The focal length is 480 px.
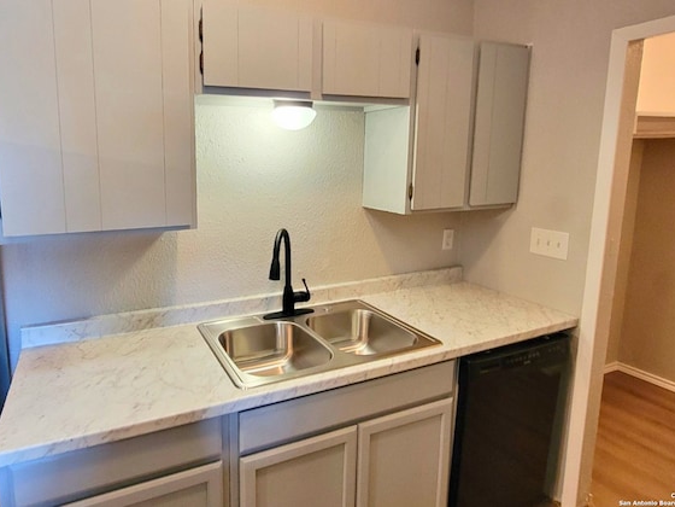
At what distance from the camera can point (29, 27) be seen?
1298 millimetres

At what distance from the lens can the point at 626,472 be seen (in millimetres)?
2498

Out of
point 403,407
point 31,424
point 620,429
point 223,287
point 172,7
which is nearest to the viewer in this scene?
point 31,424

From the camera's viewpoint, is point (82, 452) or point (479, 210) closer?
point (82, 452)

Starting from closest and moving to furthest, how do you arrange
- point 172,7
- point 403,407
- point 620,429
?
point 172,7
point 403,407
point 620,429

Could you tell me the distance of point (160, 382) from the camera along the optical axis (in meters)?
1.46

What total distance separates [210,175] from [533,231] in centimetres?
149

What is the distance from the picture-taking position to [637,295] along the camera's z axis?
3580 mm

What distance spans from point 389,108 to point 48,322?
5.17 ft

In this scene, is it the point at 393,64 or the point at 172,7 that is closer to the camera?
the point at 172,7

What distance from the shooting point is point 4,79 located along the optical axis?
1.29 m

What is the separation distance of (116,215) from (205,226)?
498 mm

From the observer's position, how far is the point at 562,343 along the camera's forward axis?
207cm

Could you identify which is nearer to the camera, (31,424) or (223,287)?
(31,424)

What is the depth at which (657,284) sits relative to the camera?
11.4 ft

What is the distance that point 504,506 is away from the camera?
6.71ft

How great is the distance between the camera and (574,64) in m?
2.03

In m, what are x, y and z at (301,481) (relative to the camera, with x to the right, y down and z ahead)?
(-0.12, 0.74, 1.57)

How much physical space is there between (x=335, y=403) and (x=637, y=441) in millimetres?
2193

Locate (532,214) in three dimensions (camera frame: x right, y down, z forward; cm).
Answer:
(92, -18, 227)

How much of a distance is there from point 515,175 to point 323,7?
1152 mm

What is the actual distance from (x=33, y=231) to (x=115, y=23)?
0.64 meters

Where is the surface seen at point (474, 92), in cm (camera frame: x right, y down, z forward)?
(59, -70, 209)
